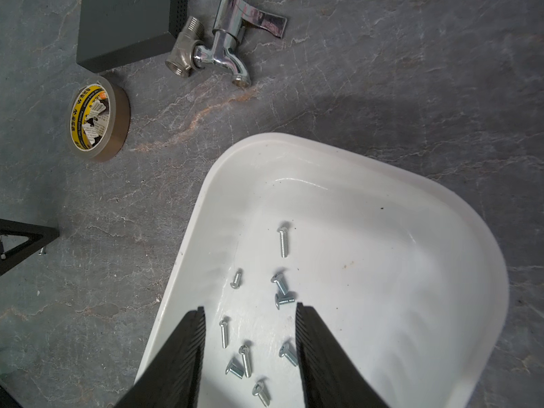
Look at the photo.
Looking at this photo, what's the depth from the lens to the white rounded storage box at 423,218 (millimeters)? It's 144mm away.
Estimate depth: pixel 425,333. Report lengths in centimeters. Roughly 14.8cm from the viewpoint.
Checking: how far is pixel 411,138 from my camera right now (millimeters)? It's 178mm away.
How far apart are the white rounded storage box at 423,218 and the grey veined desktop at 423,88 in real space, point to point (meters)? approx 0.096m
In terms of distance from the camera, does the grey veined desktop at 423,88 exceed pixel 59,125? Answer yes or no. no
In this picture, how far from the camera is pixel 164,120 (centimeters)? Somewhere near 25.2cm.
